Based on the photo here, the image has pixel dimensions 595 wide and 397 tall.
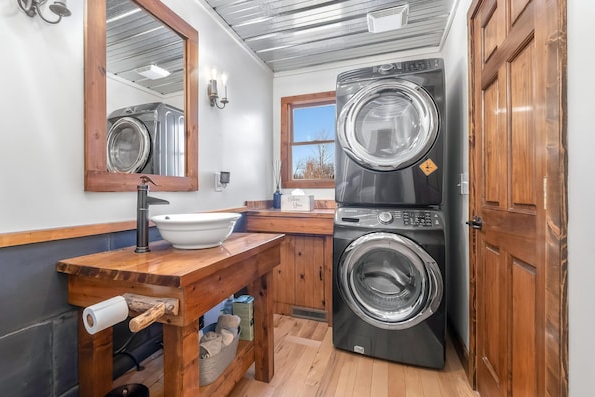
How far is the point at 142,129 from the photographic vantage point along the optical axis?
4.86ft

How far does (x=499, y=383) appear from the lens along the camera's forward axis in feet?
3.99

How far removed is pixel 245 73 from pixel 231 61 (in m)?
0.25

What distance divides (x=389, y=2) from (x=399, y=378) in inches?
98.4

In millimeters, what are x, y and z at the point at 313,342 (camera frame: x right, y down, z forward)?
(115, 1073, 2011)

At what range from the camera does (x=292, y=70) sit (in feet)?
9.85

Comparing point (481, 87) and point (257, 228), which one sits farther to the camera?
point (257, 228)

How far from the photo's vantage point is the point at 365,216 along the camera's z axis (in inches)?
72.3

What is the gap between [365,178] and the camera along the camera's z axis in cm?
187

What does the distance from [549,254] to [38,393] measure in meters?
1.83

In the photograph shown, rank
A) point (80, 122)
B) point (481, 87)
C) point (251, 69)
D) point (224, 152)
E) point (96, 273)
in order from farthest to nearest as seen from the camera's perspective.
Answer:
point (251, 69) → point (224, 152) → point (481, 87) → point (80, 122) → point (96, 273)

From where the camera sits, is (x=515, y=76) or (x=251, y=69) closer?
(x=515, y=76)

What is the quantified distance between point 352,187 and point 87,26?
5.46 feet

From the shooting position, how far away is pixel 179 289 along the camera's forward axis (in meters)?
0.88

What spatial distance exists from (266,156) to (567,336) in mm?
2577

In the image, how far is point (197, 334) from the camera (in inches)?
38.4

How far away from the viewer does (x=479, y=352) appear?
146cm

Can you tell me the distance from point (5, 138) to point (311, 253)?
6.48 feet

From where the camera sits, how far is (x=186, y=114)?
1.75 m

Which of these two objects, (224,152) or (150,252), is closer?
(150,252)

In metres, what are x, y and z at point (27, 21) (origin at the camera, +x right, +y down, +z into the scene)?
(-1.01, -0.66, 0.97)

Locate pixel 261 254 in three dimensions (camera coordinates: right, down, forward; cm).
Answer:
(-20, 30, 143)

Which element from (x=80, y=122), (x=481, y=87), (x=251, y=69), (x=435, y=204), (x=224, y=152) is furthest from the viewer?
(x=251, y=69)
